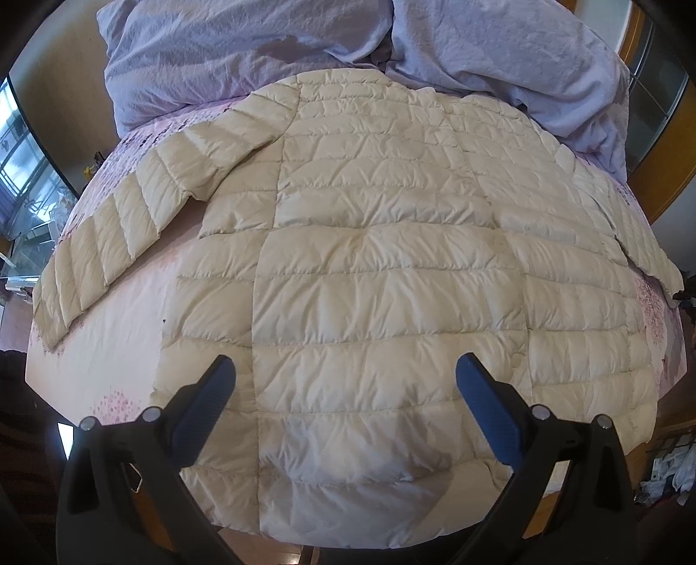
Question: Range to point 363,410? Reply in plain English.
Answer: I'd estimate 0.144 m.

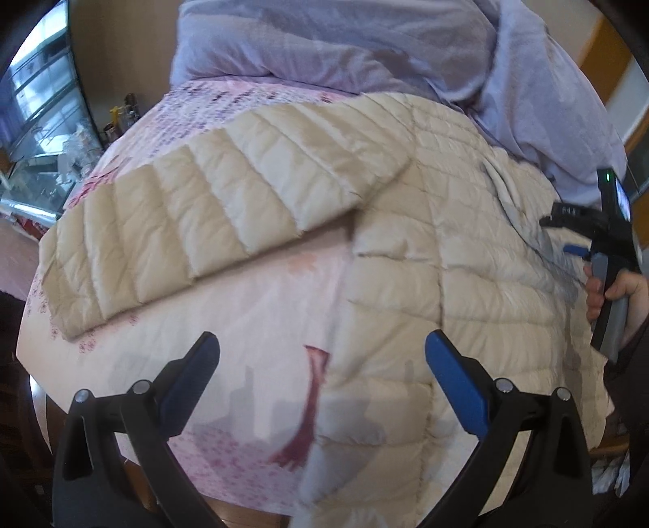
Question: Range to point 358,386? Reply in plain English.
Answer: I'd estimate 0.141 m.

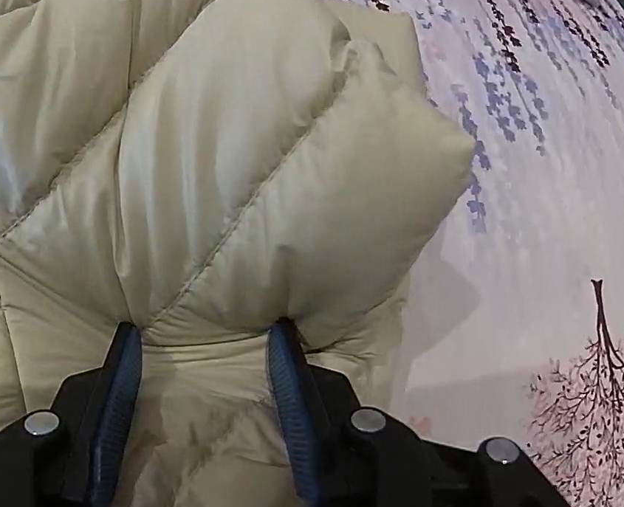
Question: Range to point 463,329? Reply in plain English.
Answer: I'd estimate 0.181 m.

